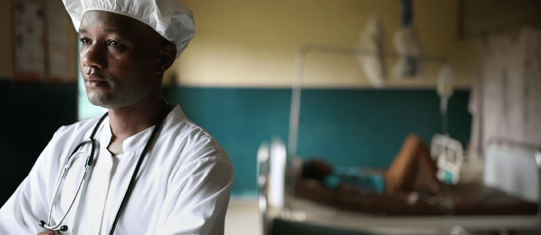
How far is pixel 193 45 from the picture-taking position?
4.53 metres

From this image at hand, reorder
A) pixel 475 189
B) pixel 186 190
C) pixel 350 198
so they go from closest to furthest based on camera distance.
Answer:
pixel 186 190 → pixel 350 198 → pixel 475 189

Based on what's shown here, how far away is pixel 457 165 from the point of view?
13.4 ft

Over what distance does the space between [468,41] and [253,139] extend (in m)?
2.99

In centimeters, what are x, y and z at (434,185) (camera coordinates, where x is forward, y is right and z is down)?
(327, 135, 56)

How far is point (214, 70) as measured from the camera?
15.3ft

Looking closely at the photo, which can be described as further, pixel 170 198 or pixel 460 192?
pixel 460 192

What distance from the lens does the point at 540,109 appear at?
3.62 meters

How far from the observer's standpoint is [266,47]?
4.76m

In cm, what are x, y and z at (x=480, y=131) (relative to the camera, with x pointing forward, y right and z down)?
(444, 235, 16)

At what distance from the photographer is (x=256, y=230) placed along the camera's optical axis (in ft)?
12.6

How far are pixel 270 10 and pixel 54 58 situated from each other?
12.5 ft

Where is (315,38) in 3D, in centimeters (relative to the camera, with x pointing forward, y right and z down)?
(485, 55, -97)

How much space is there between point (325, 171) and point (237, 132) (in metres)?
1.58

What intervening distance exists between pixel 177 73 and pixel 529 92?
3592 millimetres

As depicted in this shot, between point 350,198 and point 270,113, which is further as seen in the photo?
point 270,113

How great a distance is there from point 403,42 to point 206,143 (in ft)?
9.01

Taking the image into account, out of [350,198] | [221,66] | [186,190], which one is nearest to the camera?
[186,190]

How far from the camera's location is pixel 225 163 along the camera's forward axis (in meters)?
0.92

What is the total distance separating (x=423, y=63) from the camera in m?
3.42

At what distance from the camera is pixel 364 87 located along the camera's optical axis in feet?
16.4

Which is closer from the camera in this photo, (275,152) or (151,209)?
(151,209)

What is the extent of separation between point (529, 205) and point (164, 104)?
116 inches
